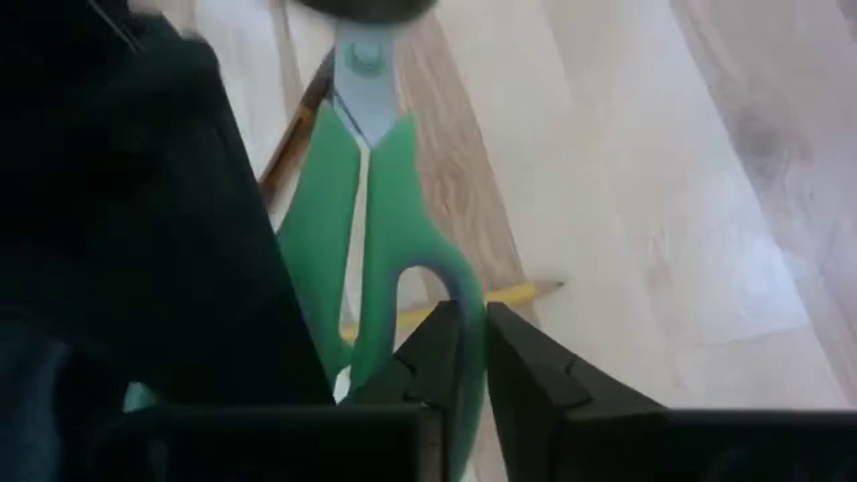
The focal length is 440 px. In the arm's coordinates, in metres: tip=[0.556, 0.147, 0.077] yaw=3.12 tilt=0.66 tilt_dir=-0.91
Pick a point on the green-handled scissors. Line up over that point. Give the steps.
Green-handled scissors: at (406, 243)
Going straight down, the gripper lands at: (542, 312)
Gap right in the picture ≈ -0.012 m
Gap up in the picture ≈ 0.019 m
Picture right, in the arm's axes = (cos(yaw), sin(yaw)) = (cos(3.12), sin(3.12)) = (-1.000, 0.022)
Picture up, in the arm's axes = (-sin(yaw), cos(yaw)) = (-0.022, -1.000)
Move = gap right × picture right + gap up × picture up = -0.012 × (-1.000, 0.022) + 0.019 × (-0.022, -1.000) = (0.012, -0.019) m
Goal = tip + move = (0.556, 0.147) + (0.012, -0.019) = (0.568, 0.128) m
Length of the move = √(0.012² + (-0.019)²) = 0.022 m
Lined up already (within 0.02 m)? 0.022 ≥ 0.02, so no
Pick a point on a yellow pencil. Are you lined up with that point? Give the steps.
Yellow pencil: at (516, 295)
Going straight down, the gripper lands at: (542, 312)
Gap right in the picture ≈ -0.010 m
Gap up in the picture ≈ 0.008 m
Picture right, in the arm's axes = (cos(yaw), sin(yaw)) = (cos(3.12), sin(3.12)) = (-1.000, 0.022)
Picture up, in the arm's axes = (-sin(yaw), cos(yaw)) = (-0.022, -1.000)
Move = gap right × picture right + gap up × picture up = -0.010 × (-1.000, 0.022) + 0.008 × (-0.022, -1.000) = (0.010, -0.008) m
Goal = tip + move = (0.556, 0.147) + (0.010, -0.008) = (0.566, 0.139) m
Length of the move = √(0.010² + (-0.008)²) = 0.013 m
Lined up (within 0.02 m)? 0.013 < 0.02, so yes
